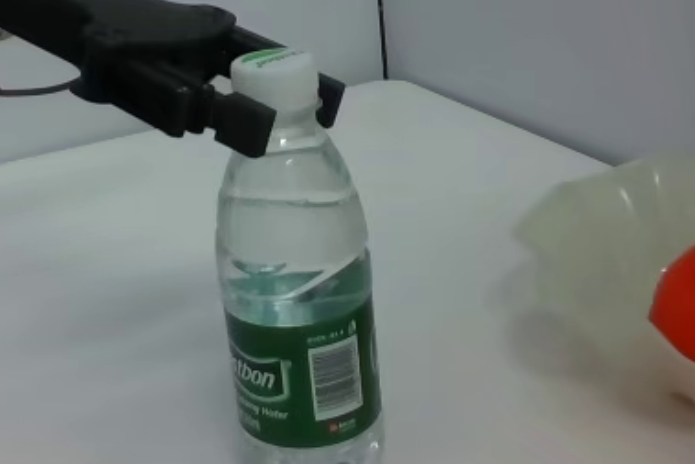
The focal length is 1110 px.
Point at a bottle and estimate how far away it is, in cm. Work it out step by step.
Position in the image: (292, 232)
Edges: (221, 281), (369, 269)
Size in the image = sqrt((369 - 221)^2 + (281 - 269)^2) = 148 px
Real size ≈ 5.7 cm
Distance from the camera = focal length * real size / size in the image = 1110 * 5.7 / 148 = 42.8 cm
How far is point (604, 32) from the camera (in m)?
0.749
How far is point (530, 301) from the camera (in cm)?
59.1
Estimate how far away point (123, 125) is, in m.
0.948
